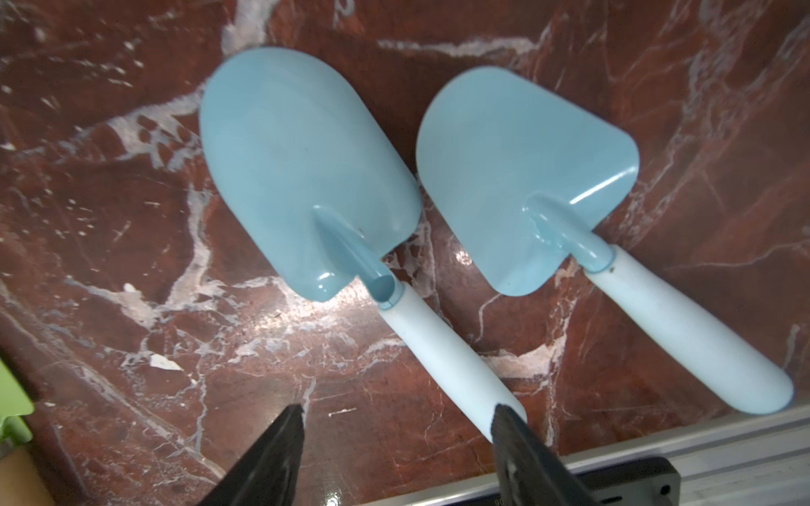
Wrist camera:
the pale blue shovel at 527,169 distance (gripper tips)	9.8 centimeters
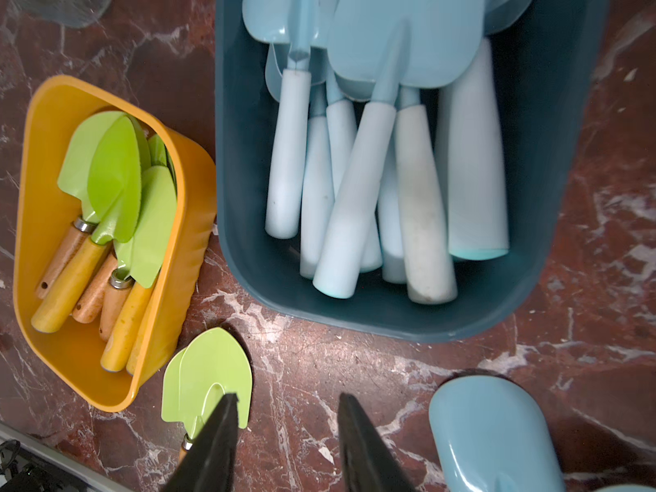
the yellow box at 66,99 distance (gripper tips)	29.1 centimeters
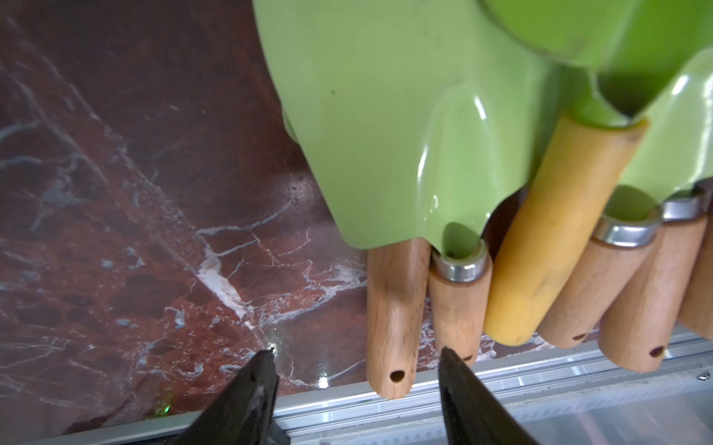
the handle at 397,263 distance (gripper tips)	4.3 centimeters
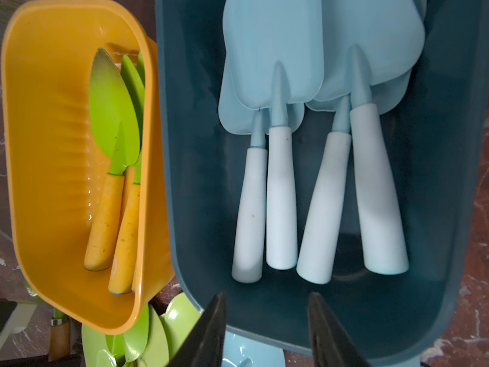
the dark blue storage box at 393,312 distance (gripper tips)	8.6 centimeters
